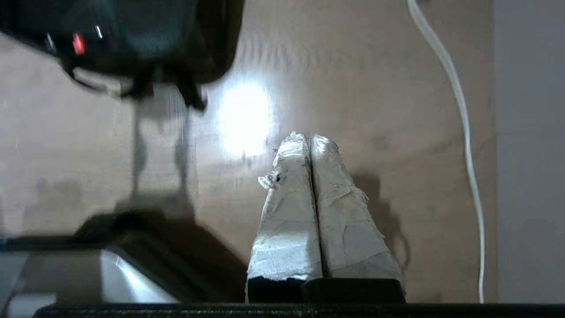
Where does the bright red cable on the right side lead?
No red cable there, it's white.
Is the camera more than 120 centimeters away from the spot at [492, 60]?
No.
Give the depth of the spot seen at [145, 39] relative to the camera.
43.3 centimeters.
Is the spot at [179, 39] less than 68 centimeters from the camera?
Yes.
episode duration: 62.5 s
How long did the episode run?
62.5 s
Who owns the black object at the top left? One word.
Unknown
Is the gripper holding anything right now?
No, the taped fingers look closed with nothing between them.
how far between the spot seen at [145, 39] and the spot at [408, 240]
60.4 centimeters.
